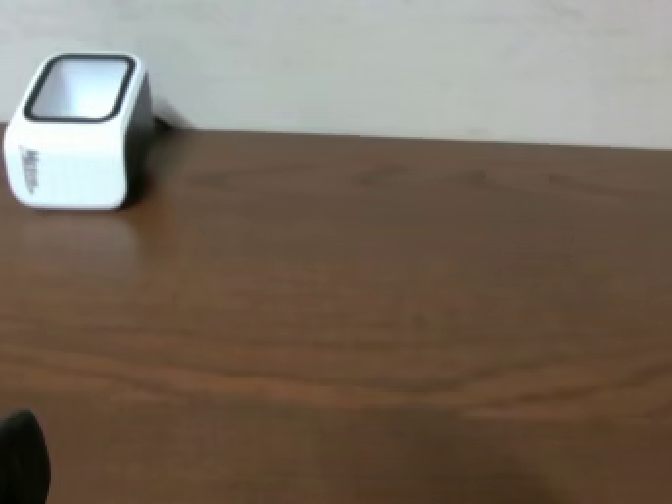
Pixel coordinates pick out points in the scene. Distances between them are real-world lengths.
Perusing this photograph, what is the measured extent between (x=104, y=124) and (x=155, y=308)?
152mm

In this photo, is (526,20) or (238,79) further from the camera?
(238,79)

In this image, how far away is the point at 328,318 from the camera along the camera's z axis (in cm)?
38.3

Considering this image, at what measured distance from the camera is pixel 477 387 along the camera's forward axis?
33.6cm

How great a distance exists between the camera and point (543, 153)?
0.59m

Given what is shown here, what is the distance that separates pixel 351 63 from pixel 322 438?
372mm

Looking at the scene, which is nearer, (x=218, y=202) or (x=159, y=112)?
(x=218, y=202)

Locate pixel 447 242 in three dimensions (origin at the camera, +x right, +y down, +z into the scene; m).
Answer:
(0.080, -0.007, 0.456)

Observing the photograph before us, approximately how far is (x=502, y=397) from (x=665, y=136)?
399mm

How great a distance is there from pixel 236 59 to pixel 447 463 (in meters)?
0.42

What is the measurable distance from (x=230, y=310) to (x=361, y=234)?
0.12m

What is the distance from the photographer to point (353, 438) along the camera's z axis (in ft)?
1.01

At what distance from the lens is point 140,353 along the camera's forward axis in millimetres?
355

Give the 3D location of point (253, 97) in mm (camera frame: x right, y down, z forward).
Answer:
(-77, -145, 595)

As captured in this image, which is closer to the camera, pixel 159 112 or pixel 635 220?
pixel 635 220

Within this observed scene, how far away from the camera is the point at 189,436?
12.11 inches

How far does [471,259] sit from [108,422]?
9.84 inches

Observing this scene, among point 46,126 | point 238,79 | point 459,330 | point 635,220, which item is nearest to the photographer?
point 459,330

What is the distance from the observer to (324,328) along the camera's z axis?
0.37 m

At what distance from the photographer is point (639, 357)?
356 mm

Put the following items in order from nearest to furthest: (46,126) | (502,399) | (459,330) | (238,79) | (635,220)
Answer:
(502,399) → (459,330) → (46,126) → (635,220) → (238,79)

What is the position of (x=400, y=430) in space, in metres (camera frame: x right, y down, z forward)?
(0.032, 0.087, 0.311)

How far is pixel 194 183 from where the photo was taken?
1.726 feet
